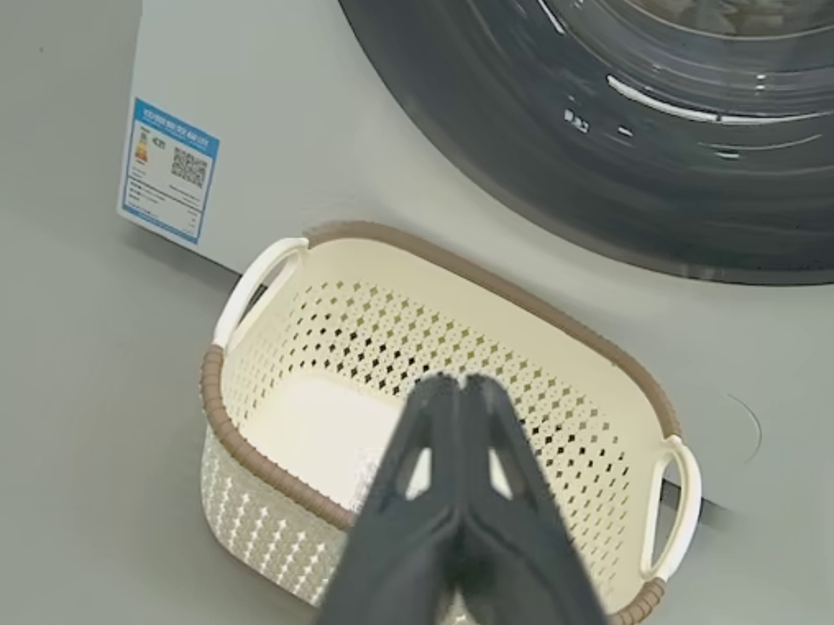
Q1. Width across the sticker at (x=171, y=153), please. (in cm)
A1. About 6.7 cm across.

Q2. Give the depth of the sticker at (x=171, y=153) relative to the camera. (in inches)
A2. 23.0 in, roughly.

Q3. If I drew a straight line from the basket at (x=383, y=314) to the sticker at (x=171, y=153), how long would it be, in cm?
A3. Around 19.3 cm, point to point.

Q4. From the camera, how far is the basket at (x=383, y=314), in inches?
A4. The depth is 23.6 in.

